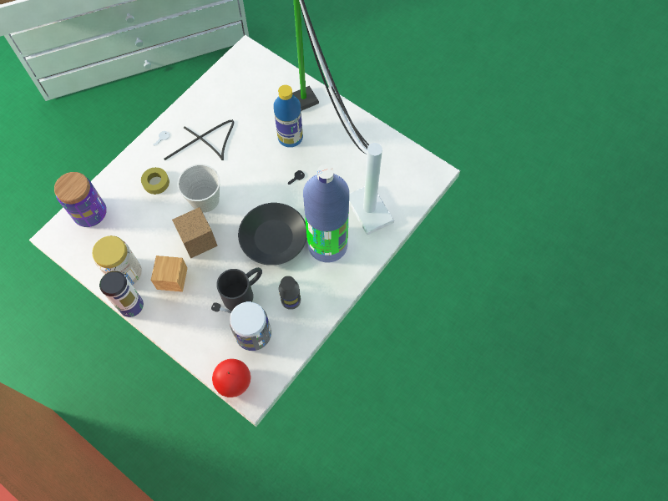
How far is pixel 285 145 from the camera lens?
161.2 centimetres

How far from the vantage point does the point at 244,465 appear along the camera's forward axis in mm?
2031

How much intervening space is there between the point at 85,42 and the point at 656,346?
7.036 feet

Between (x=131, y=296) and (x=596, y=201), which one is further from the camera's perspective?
(x=596, y=201)

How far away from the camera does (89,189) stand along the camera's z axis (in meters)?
1.45

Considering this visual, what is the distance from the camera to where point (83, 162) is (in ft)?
8.06

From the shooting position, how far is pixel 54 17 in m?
2.08

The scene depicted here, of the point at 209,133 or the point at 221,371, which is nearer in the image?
the point at 221,371

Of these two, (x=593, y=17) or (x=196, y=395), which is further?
(x=593, y=17)

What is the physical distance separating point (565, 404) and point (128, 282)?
1399 millimetres

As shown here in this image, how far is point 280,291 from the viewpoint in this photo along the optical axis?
1.39 meters

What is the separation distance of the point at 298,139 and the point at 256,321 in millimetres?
481

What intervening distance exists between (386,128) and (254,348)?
615mm

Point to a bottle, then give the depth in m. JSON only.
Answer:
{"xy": [326, 215], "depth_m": 1.289}

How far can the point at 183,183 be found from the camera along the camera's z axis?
1.51 metres

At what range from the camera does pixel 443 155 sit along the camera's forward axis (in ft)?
8.08

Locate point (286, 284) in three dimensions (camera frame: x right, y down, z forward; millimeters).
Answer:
(-94, 67, 1369)

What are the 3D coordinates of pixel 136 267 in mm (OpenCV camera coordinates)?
(-414, 36, 1446)
